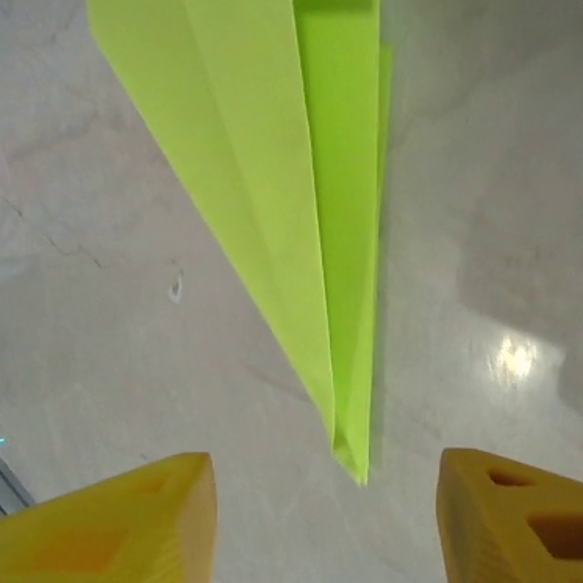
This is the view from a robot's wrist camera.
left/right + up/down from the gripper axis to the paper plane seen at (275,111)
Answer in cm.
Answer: It's 1.0 centimeters left and 4.3 centimeters up.
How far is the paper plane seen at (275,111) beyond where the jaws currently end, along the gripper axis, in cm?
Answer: That'd be 5.6 centimeters.
